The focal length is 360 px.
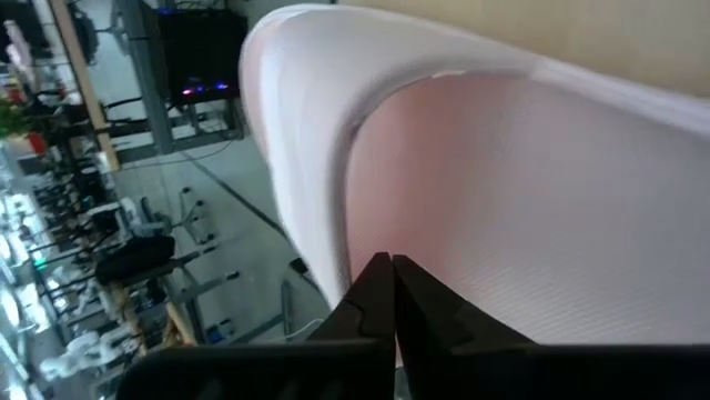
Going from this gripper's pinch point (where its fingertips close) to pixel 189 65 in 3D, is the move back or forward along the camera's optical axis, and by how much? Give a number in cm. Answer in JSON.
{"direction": "forward", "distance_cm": 185.4}

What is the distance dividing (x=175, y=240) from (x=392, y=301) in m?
3.890

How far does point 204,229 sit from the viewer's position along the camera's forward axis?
3.708m

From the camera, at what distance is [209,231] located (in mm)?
3669

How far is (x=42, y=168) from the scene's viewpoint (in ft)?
12.048

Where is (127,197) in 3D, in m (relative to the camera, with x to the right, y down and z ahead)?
(-2.491, -0.070, 3.838)

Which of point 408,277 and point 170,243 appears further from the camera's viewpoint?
point 170,243

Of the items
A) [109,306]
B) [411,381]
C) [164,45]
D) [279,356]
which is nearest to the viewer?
[279,356]

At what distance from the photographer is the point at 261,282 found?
10.110 feet

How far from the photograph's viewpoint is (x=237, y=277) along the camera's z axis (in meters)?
3.466

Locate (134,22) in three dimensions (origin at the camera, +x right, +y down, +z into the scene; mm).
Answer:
(-1156, -935, 1838)

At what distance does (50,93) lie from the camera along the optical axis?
1982mm

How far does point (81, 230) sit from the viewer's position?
3.777 m

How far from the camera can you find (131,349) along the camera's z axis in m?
2.945

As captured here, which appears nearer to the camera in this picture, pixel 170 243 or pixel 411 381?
pixel 411 381

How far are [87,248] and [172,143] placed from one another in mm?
2435

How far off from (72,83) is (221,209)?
1.506 meters

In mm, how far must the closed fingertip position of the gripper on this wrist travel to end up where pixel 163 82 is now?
2236

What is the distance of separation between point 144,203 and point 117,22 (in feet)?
6.991

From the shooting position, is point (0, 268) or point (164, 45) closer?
point (164, 45)

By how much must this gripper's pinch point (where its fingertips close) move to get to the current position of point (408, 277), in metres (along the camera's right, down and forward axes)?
(0.002, -0.001, -0.022)

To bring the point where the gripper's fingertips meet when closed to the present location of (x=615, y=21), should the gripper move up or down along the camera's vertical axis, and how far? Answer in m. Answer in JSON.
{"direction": "up", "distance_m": 0.062}

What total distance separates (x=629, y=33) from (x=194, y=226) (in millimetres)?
3981

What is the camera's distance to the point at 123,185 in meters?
3.802

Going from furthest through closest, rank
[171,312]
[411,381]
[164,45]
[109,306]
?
[109,306] → [171,312] → [164,45] → [411,381]

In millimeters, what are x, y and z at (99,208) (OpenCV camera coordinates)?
(-2737, 48, 3758)

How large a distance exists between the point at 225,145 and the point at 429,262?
2866mm
